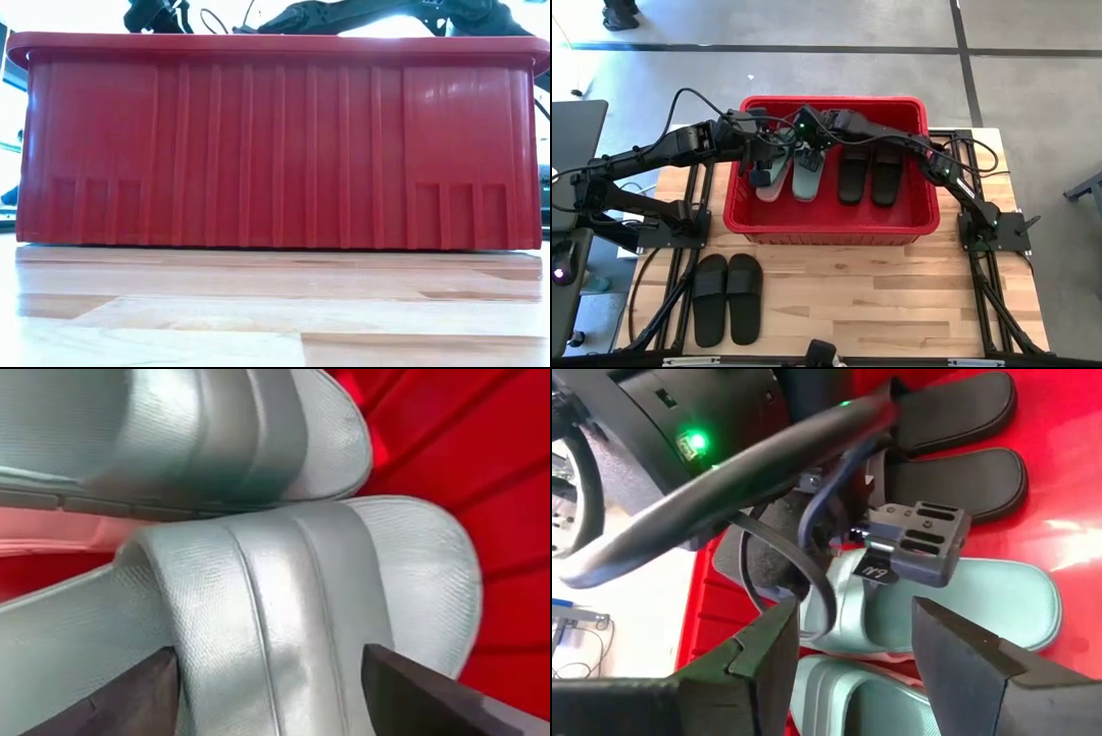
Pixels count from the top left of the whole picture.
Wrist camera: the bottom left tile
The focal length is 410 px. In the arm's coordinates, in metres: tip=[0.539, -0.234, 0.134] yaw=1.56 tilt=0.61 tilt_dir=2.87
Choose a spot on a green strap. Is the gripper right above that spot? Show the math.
Green strap: at (293, 616)
Where the gripper would land: (270, 662)
Offset right in the picture ≈ 0.007 m
Offset up in the picture ≈ 0.013 m
Picture right, in the arm's axes = (cos(yaw), sin(yaw)) = (cos(1.56), sin(1.56)) = (0.011, 1.000)
Picture up, in the arm's axes = (-sin(yaw), cos(yaw)) = (-1.000, 0.011)
Move = offset right · picture right + offset up · picture up = 0.007 · (0.011, 1.000) + 0.013 · (-1.000, 0.011) = (-0.013, 0.007) m
Goal = tip + move = (0.539, -0.234) + (-0.013, 0.007) = (0.526, -0.227) m
Distance to move = √((-0.013)² + 0.007²) = 0.015 m
Lined up (within 0.02 m)? 0.015 < 0.02, so yes
